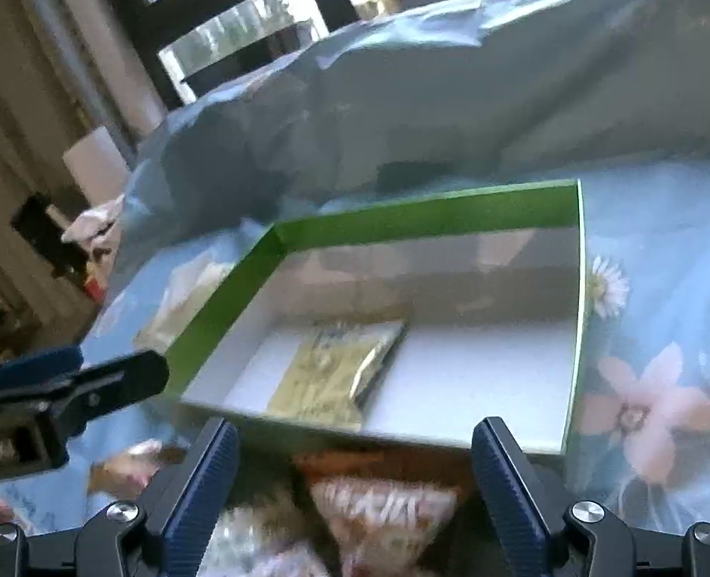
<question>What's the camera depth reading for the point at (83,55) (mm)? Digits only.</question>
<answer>1063</answer>
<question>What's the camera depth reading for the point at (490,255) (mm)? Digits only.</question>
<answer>327</answer>
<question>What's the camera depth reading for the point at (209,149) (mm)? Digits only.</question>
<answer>670</answer>
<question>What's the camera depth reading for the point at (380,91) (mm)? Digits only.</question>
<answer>523</answer>
